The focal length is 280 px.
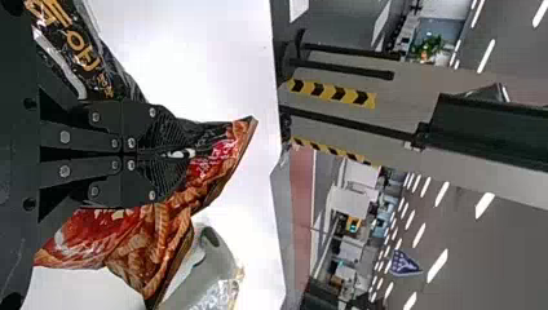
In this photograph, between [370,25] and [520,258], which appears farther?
[370,25]

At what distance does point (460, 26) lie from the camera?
11619 mm

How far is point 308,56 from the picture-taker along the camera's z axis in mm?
2848

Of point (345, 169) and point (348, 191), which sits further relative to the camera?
point (345, 169)

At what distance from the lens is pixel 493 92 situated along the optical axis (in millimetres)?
1471

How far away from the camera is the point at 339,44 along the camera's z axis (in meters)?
3.88

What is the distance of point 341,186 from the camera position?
7847 mm

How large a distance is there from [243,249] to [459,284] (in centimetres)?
590.1

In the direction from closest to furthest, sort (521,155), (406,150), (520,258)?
(521,155) → (406,150) → (520,258)

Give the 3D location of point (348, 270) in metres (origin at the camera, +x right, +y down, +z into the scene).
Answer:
(2.807, 4.437, 10.571)

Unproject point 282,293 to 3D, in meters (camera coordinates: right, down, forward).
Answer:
(0.043, 0.733, 1.456)

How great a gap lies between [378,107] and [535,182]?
50.95 inches

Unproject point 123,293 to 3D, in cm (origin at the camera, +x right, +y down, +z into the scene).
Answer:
(-21.1, 19.7, 38.9)

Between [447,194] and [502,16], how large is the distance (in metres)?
4.55

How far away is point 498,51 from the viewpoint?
6.20 metres

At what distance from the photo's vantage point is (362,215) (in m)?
6.57

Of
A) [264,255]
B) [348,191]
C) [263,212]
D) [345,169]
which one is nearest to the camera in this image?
[263,212]

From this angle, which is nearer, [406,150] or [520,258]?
[406,150]

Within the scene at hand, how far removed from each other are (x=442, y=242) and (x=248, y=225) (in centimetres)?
730.9

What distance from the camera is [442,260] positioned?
243.19 inches

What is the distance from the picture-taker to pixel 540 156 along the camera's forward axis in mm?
1300

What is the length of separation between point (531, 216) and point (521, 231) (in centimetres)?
26.7

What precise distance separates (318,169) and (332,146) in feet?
7.71
